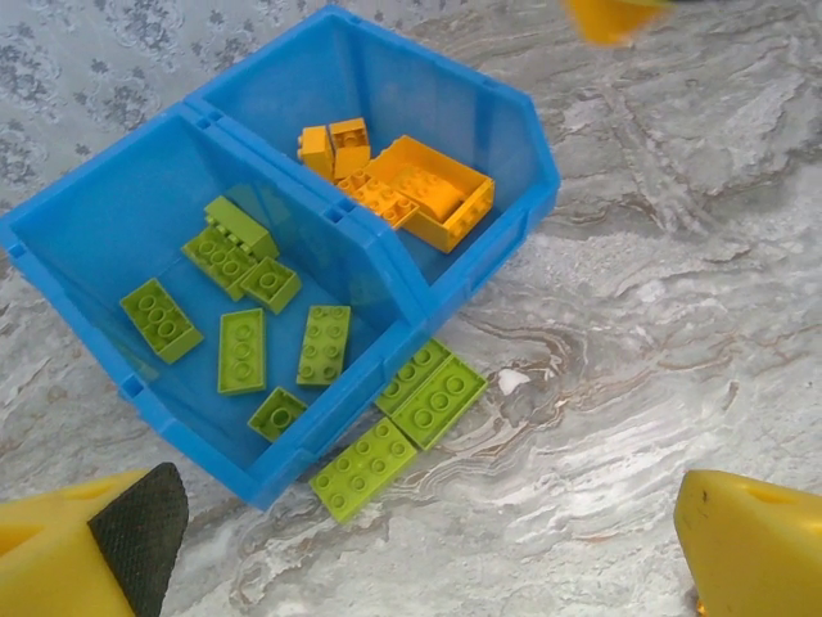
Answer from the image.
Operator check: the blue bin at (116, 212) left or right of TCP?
Left.
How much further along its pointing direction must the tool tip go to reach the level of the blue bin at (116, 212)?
Approx. 288 millimetres.
